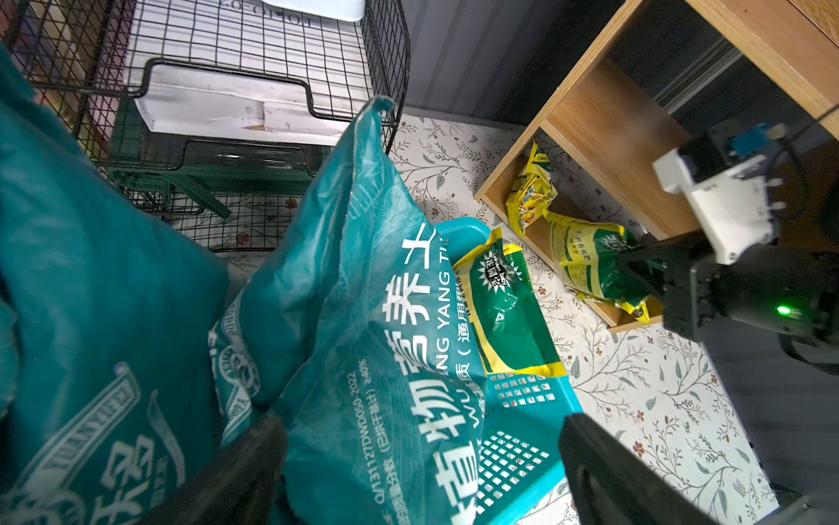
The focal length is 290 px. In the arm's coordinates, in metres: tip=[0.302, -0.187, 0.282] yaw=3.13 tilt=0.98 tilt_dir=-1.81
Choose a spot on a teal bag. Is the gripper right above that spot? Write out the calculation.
Teal bag: at (342, 330)
Going straight down, the gripper lands at: (388, 426)
Offset right in the image ≈ -0.024 m
Offset up in the image ≈ 0.042 m
Image right, in the arm's axes = (cos(yaw), sin(yaw)) = (cos(3.13), sin(3.13)) = (-1.000, 0.012)
Image up, in the arm's axes = (-sin(yaw), cos(yaw)) = (-0.012, -1.000)
Move = offset right × image right + offset up × image up = -0.024 × (-1.000, 0.012) + 0.042 × (-0.012, -1.000) = (0.023, -0.042) m
Goal = tip + move = (0.302, -0.187) + (0.023, -0.042) = (0.325, -0.229) m
Length of the move = √(0.023² + (-0.042)²) = 0.048 m
Lined up (within 0.02 m)? 0.048 ≥ 0.02, so no
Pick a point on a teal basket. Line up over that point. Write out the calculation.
Teal basket: at (531, 403)
Going straight down, the gripper lands at: (388, 426)
Offset right in the image ≈ 0.205 m
Offset up in the image ≈ 0.019 m
Image right, in the arm's axes = (cos(yaw), sin(yaw)) = (cos(3.13), sin(3.13)) = (-1.000, 0.012)
Image up, in the arm's axes = (-sin(yaw), cos(yaw)) = (-0.012, -1.000)
Move = offset right × image right + offset up × image up = 0.205 × (-1.000, 0.012) + 0.019 × (-0.012, -1.000) = (-0.205, -0.017) m
Goal = tip + move = (0.302, -0.187) + (-0.205, -0.017) = (0.097, -0.204) m
Length of the move = √((-0.205)² + (-0.017)²) = 0.206 m
Lined up before the move (within 0.02 m)? 0.206 ≥ 0.02, so no
